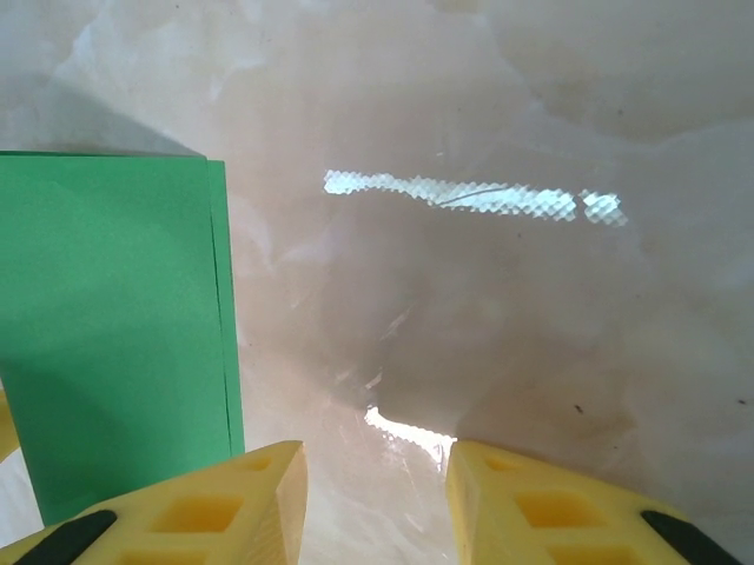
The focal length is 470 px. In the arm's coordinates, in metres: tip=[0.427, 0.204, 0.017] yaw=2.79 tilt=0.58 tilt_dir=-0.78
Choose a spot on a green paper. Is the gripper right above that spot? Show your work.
Green paper: pixel (119, 359)
Going straight down, the gripper lands at: (401, 441)
Offset right in the picture ≈ -0.070 m
Offset up in the picture ≈ 0.012 m
Picture right, in the arm's axes = (cos(yaw), sin(yaw)) = (cos(2.79), sin(2.79)) = (-0.939, 0.344)
Picture up, in the arm's axes = (-sin(yaw), cos(yaw)) = (-0.344, -0.939)
Move = offset right × picture right + offset up × picture up = -0.070 × (-0.939, 0.344) + 0.012 × (-0.344, -0.939) = (0.062, -0.035) m
Target = tip + move = (0.427, 0.204) + (0.062, -0.035) = (0.489, 0.169) m
Distance to move = √(0.062² + (-0.035)²) = 0.071 m
Lined up (within 0.02 m)? 0.071 ≥ 0.02, so no
